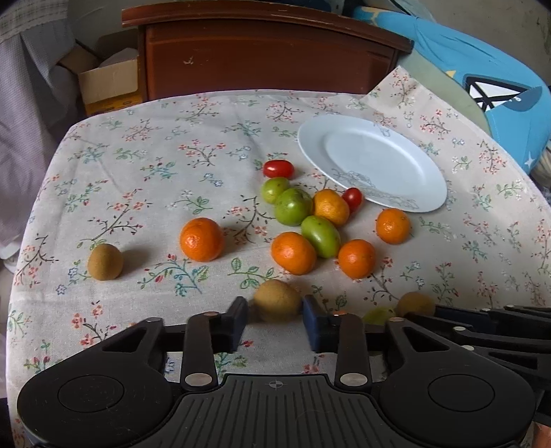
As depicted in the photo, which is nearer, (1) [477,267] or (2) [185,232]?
(2) [185,232]

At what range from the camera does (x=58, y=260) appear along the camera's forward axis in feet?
0.539

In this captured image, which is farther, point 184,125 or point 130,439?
point 184,125

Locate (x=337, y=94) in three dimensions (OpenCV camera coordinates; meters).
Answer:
(0.114, -0.245, 0.445)

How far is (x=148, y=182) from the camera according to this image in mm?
242

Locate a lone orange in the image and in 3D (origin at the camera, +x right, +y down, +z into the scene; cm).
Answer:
[202,239], at (-5.0, 1.0, 17.6)

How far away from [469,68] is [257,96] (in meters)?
0.360

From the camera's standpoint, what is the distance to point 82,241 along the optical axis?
182 mm

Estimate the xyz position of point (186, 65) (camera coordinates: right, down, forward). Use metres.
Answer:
(-0.131, -0.238, 0.328)

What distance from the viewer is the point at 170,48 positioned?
29.7 cm

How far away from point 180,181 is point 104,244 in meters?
0.109

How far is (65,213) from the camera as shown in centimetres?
19.8

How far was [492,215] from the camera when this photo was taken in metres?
0.299

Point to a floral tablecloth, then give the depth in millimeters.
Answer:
[163,164], 264 millimeters

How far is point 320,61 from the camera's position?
388 millimetres

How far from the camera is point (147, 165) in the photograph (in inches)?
10.24

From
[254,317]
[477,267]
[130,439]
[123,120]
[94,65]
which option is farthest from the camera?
[94,65]

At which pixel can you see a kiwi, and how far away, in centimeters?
[277, 299], 15.4 centimeters

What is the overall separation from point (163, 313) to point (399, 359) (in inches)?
5.75

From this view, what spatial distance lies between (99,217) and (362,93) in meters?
0.490
